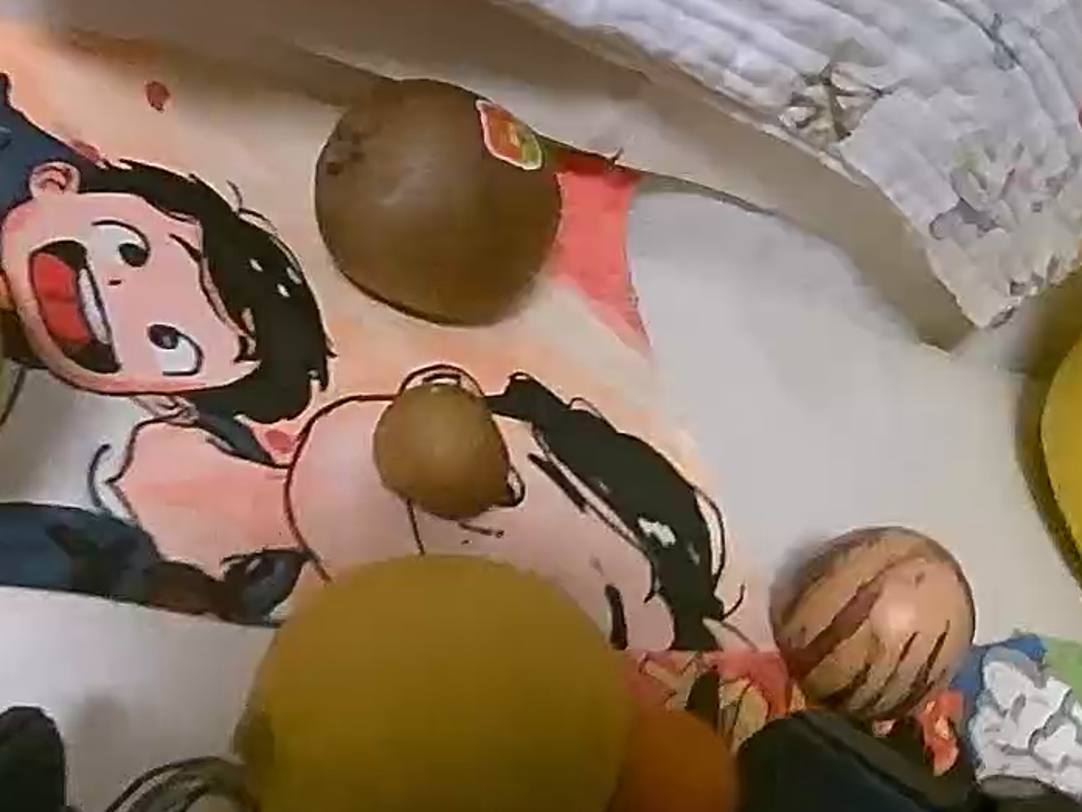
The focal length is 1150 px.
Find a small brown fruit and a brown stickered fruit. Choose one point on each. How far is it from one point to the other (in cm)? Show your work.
Small brown fruit: pixel (446, 446), depth ≈ 23.9 cm
Brown stickered fruit: pixel (438, 197), depth ≈ 26.3 cm
Gap in the image plane ≈ 5.7 cm
Depth gap = 26.3 − 23.9 = 2.4 cm
Distance = √(gap in the image plane² + depth gap²) = √(5.7² + 2.4²) = 6.2 cm
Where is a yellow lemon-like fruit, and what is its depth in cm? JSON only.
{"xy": [438, 718], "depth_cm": 15.9}
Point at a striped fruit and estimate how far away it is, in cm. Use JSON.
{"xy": [873, 617], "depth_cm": 25.2}
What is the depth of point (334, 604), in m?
0.167
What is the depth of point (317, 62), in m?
0.272
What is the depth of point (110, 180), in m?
0.262
